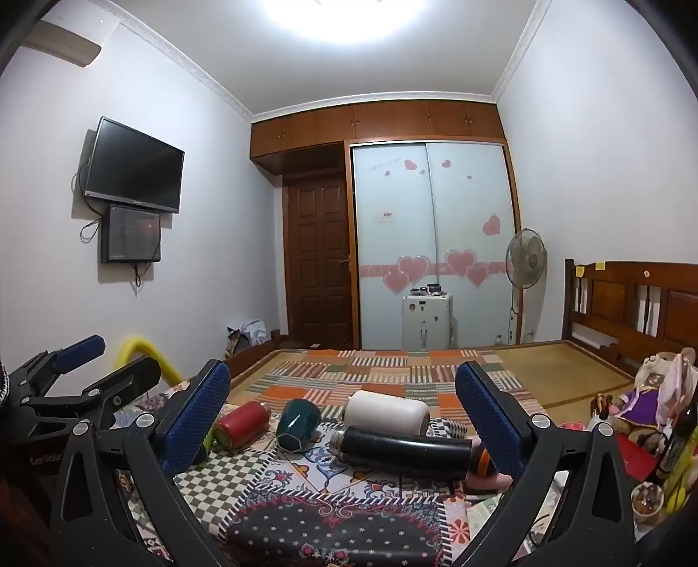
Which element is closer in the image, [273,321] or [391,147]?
[391,147]

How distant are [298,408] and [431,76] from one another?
8.626 ft

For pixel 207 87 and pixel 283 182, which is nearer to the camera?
pixel 207 87

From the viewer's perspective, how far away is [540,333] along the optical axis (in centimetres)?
170.2

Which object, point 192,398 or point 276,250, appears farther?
point 276,250

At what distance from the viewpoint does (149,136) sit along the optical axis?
108.5cm

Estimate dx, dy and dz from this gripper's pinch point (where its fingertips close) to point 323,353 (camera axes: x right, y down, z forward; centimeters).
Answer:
(-10.6, 34.1, 144.1)

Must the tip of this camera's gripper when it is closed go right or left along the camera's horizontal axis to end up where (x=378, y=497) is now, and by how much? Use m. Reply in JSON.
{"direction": "right", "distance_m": 0.048}

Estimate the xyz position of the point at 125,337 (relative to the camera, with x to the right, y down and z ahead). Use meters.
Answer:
(-1.170, 0.261, 1.104)

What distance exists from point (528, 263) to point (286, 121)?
257.3 centimetres

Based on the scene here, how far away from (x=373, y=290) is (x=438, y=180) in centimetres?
116.1

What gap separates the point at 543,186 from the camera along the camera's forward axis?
1.483 meters

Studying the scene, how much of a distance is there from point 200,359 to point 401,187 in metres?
2.180

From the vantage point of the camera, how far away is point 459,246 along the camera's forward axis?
217.1 centimetres

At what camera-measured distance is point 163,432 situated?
60 mm

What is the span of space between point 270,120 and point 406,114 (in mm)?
1403

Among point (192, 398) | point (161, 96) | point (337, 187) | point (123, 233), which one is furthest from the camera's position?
point (337, 187)

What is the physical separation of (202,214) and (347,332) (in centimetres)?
198.8

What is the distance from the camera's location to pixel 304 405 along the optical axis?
0.446 m

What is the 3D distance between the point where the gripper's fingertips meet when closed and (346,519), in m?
0.266

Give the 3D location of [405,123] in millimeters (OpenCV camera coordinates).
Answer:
(607, -1557, 2133)

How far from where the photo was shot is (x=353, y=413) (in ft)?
1.389

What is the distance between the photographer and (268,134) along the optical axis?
95.07 inches

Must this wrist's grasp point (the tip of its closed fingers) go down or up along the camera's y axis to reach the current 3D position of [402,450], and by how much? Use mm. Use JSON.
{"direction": "down", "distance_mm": 182}

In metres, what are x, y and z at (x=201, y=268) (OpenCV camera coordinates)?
(-1.043, -0.159, 1.827)

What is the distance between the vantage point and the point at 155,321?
1.344m

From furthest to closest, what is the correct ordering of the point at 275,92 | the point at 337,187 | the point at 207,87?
the point at 337,187
the point at 275,92
the point at 207,87
